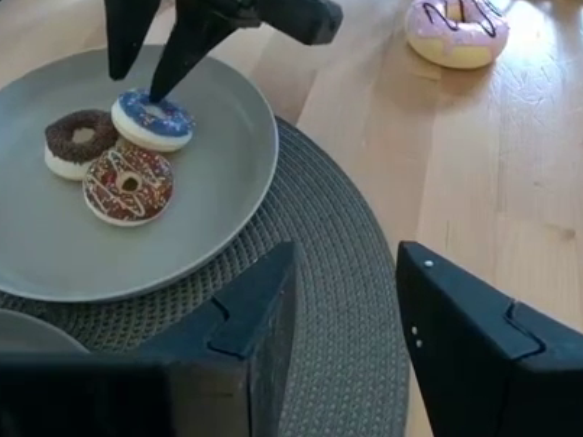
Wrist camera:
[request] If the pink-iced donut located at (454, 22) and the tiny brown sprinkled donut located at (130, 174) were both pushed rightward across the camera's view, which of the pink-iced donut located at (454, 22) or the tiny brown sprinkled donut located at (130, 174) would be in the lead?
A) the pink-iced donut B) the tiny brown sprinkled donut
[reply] A
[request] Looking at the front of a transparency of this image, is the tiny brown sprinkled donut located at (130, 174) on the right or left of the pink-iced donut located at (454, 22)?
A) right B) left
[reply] B
